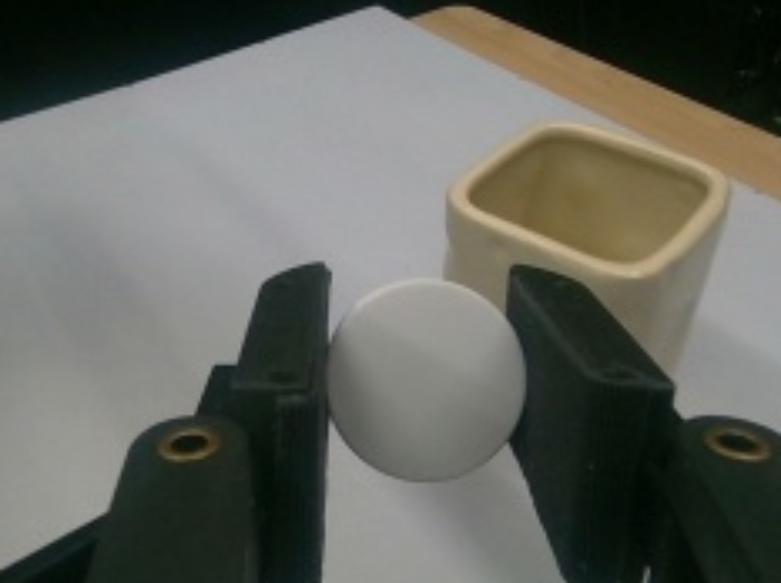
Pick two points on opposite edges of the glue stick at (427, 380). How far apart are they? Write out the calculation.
Physical size ~ 2.4 cm
Opposite edges: (427, 279), (427, 480)
Size in the image = 480 - 279 = 201 px
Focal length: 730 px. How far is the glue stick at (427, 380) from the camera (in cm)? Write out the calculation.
Depth = focal length * physical size / size in the image = 730 * 2.4 / 201 = 8.7 cm
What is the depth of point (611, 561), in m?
0.08
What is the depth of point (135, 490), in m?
0.06
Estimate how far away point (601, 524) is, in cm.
7.5
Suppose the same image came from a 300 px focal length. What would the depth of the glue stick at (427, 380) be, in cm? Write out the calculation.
Depth = focal length * physical size / size in the image = 300 * 2.4 / 201 = 3.6 cm
